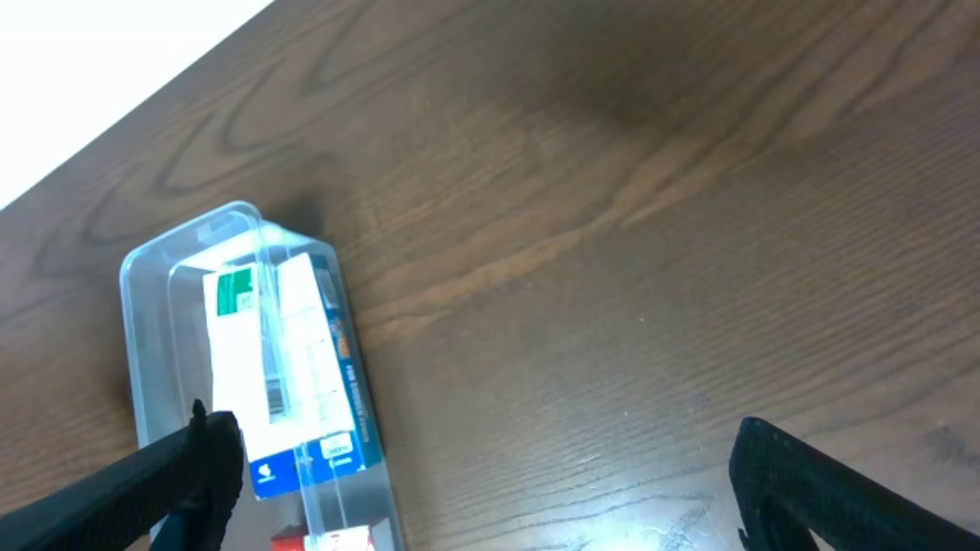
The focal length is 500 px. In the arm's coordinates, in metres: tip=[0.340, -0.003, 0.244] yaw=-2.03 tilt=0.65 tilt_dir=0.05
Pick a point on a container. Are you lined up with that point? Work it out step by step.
Container: pixel (225, 239)
Spot straight below the gripper: (619, 371)
Gap right in the picture: about -0.280 m
Gap up in the picture: about 0.094 m
Picture right, in the arm's axes = (cos(yaw), sin(yaw)) = (cos(-2.03), sin(-2.03)) = (-0.443, -0.896)
Picture up, in the arm's axes = (-sin(yaw), cos(yaw)) = (0.896, -0.443)
Move = gap right * picture right + gap up * picture up = -0.280 * (-0.443, -0.896) + 0.094 * (0.896, -0.443) = (0.208, 0.209) m
Goal = tip + move = (0.340, -0.003) + (0.208, 0.209) = (0.548, 0.206) m
Distance to move = sqrt(0.208^2 + 0.209^2) = 0.295 m
Lined up (within 0.02 m)? 0.295 >= 0.02, so no
